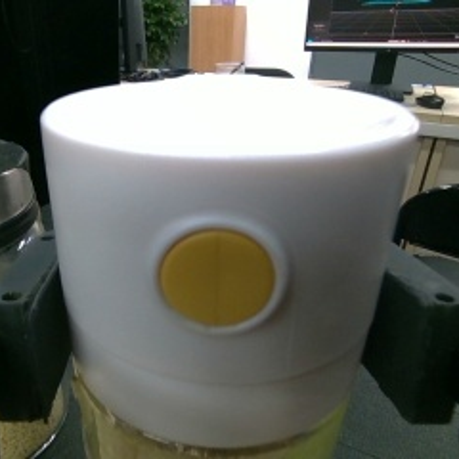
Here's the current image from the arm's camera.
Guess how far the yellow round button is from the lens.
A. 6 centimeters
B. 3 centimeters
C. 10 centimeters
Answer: A
